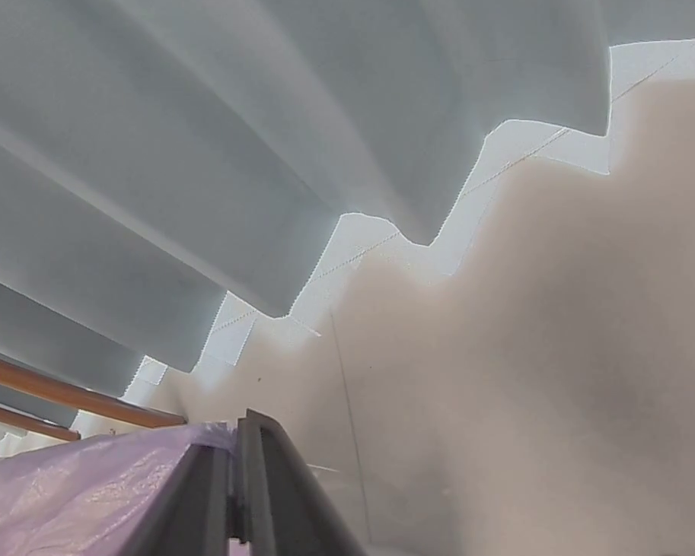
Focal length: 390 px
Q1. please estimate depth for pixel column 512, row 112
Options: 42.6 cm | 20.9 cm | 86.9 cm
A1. 42.6 cm

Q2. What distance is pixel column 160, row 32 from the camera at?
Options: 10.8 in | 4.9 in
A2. 10.8 in

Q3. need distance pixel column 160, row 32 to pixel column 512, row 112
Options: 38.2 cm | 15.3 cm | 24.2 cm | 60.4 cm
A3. 38.2 cm

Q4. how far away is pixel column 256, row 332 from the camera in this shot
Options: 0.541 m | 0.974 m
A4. 0.541 m

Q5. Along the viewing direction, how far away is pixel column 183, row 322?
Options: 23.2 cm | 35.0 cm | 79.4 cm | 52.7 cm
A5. 52.7 cm

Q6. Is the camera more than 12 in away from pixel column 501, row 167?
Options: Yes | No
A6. Yes

